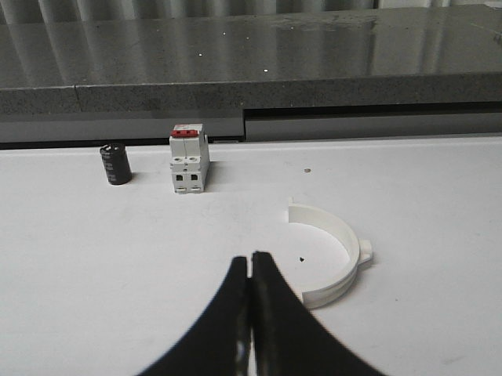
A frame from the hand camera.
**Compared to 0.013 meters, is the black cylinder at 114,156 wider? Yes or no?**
yes

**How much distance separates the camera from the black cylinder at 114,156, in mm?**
476

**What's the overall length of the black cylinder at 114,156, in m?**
0.052

